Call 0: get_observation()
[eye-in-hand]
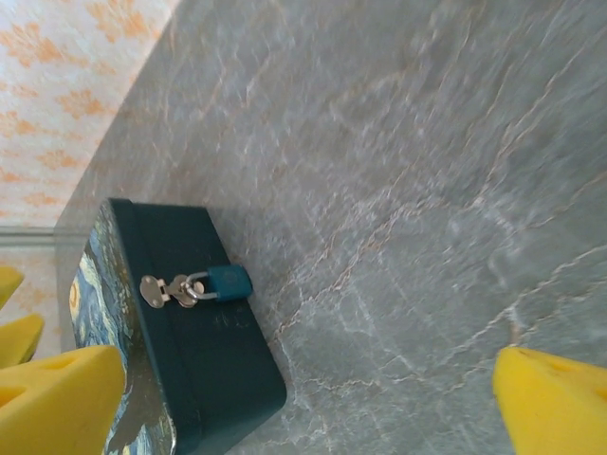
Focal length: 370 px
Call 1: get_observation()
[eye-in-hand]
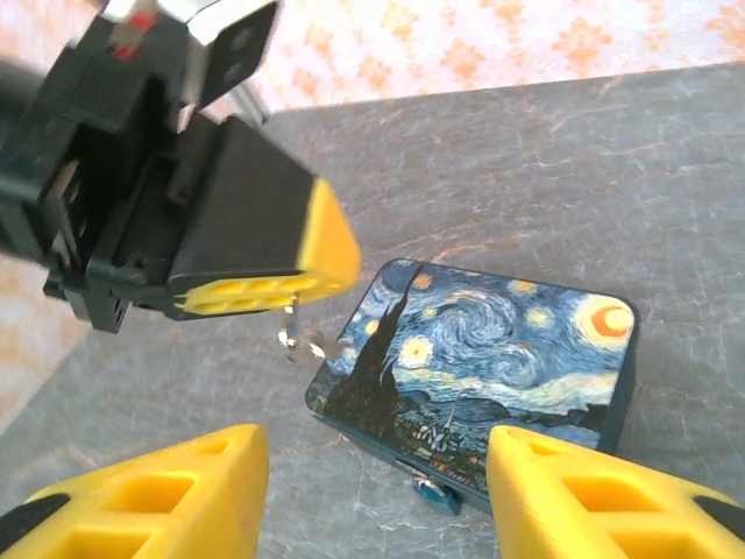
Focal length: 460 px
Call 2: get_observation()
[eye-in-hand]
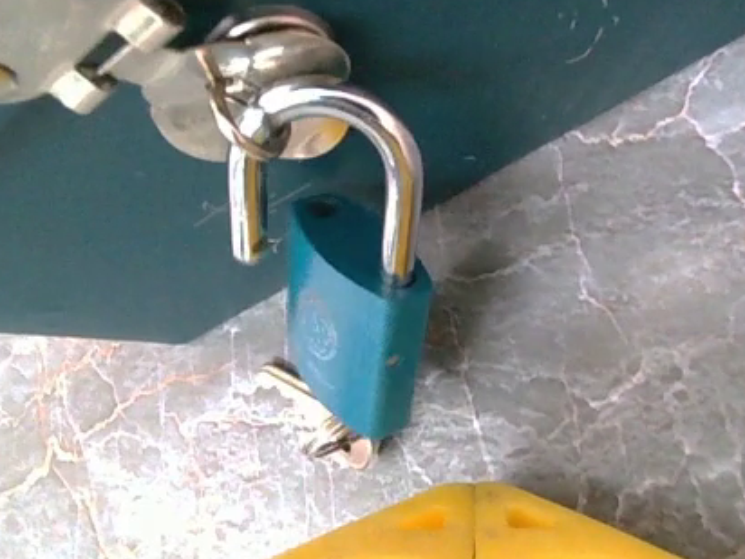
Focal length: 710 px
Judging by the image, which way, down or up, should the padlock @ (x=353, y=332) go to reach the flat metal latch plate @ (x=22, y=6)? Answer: up
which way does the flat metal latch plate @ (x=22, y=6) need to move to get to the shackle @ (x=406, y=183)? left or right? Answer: right
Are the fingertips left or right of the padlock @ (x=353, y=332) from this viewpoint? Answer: right
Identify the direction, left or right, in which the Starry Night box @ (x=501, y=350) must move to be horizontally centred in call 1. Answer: left
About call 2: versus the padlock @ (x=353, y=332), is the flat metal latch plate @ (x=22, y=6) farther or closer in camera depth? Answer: closer
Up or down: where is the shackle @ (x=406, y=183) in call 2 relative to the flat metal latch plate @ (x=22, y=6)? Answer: down
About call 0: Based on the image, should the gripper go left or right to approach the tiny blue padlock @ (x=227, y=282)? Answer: left
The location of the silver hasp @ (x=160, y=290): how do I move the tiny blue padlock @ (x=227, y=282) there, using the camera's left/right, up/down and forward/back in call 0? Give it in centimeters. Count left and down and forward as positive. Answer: +3.5, +0.1, -2.3
